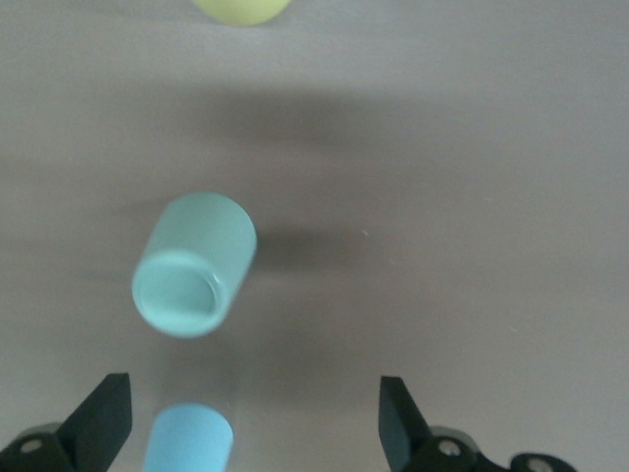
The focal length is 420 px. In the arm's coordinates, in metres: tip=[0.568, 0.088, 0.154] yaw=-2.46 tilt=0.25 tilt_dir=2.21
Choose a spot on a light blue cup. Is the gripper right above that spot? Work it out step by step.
Light blue cup: at (196, 260)
Where the gripper would land: (273, 234)
Error right in the picture ≈ -0.040 m
Error up in the picture ≈ 0.016 m (measured in the arm's xy plane; from this camera angle, the point appears below the landing spot)
Picture right, in the arm's axes = (cos(yaw), sin(yaw)) = (cos(-2.46), sin(-2.46)) = (-0.777, -0.630)
Picture up, in the arm's axes = (-sin(yaw), cos(yaw)) = (0.630, -0.777)
Move = error right × picture right + error up × picture up = -0.040 × (-0.777, -0.630) + 0.016 × (0.630, -0.777) = (0.041, 0.013) m
Target = tip + move = (0.568, 0.088) + (0.041, 0.013) = (0.609, 0.101) m
Distance to move = √(0.041² + 0.013²) = 0.043 m
Lined up (within 0.02 m)? 0.043 ≥ 0.02, so no
